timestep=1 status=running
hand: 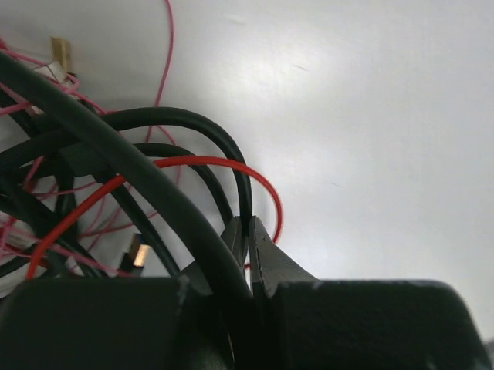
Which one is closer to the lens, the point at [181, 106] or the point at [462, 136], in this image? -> The point at [181, 106] sits closer.
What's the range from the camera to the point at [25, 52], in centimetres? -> It's roughly 12.1 centimetres from the lens.
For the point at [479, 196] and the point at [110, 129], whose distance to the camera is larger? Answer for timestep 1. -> The more distant is the point at [479, 196].
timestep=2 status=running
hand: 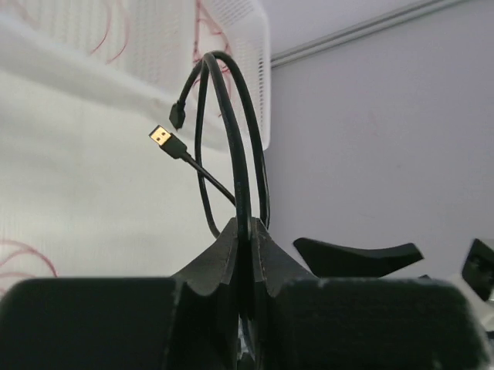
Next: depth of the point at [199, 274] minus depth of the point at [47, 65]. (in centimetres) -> Approximately -29.4 centimetres.
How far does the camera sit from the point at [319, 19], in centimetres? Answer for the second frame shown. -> Its depth is about 76.2 centimetres.
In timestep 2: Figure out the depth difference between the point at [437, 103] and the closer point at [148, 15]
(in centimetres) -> Approximately 19.4 centimetres.
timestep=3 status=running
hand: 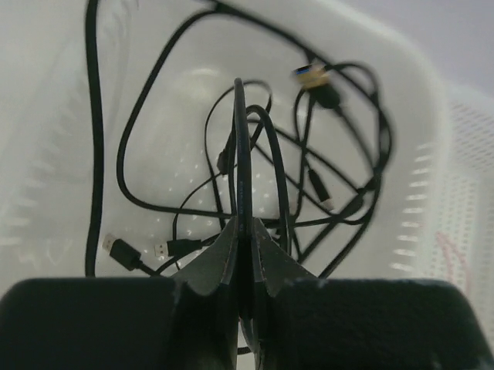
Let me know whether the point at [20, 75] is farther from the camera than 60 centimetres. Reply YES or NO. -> NO
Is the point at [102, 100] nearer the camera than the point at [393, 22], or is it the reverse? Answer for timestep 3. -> The point at [102, 100] is in front.
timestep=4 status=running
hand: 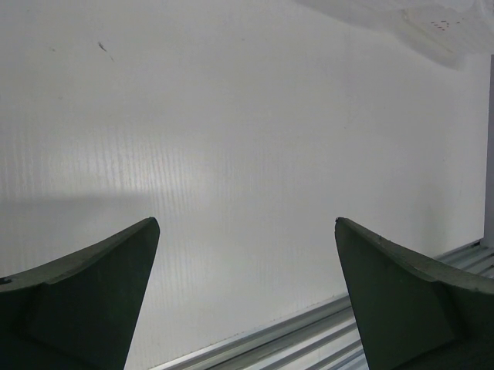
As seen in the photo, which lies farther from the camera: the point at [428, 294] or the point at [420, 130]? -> It would be the point at [420, 130].
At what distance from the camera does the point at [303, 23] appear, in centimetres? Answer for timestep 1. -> It's roughly 13.9 centimetres from the lens.
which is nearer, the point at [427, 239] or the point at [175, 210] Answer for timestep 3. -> It's the point at [427, 239].
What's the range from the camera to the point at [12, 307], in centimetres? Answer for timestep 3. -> Roughly 3.2 centimetres.
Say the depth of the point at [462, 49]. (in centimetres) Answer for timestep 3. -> Close to 28.5 centimetres.
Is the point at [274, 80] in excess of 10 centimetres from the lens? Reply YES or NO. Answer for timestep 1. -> YES
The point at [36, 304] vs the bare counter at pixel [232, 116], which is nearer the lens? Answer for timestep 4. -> It looks like the point at [36, 304] is nearer.
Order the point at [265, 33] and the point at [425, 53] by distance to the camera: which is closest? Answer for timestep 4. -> The point at [265, 33] is in front.
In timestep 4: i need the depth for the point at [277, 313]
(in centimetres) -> Maybe 34.9 centimetres.
